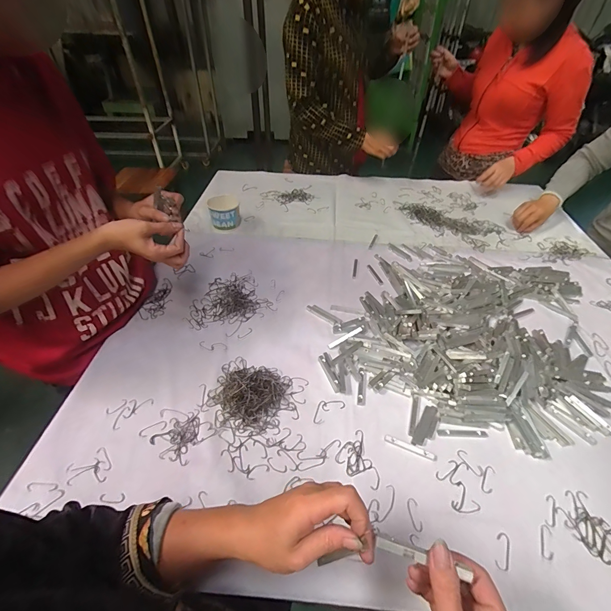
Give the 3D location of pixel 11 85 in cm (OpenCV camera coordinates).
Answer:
(-53.6, -40.2, 59.8)

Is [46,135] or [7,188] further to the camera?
[46,135]

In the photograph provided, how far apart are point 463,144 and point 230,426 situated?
1365mm

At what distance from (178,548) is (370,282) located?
2.093ft

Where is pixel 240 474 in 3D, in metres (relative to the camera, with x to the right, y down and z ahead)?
(-0.096, 0.251, 0.484)

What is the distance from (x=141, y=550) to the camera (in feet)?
1.006

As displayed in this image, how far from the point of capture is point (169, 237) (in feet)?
1.771

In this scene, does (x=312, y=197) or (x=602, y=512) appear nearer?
(x=602, y=512)

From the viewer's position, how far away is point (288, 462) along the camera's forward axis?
499mm

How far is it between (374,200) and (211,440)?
939 millimetres

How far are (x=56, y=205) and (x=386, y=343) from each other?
0.623 meters

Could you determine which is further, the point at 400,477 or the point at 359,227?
the point at 359,227

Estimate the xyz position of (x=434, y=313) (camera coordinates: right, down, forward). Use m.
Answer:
(0.285, 0.018, 0.723)

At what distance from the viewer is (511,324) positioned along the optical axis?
0.703 meters

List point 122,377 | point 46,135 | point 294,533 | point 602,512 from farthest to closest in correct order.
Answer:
point 46,135, point 122,377, point 602,512, point 294,533

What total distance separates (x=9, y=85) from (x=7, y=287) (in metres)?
0.399

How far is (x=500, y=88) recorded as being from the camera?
1.135 metres

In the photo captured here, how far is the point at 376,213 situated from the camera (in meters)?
1.089

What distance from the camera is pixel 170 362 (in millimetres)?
634

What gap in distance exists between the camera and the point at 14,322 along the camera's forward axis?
1.829ft

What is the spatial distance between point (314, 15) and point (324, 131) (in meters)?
0.319

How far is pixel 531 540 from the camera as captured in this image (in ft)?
1.426

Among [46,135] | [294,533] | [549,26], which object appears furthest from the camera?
[549,26]
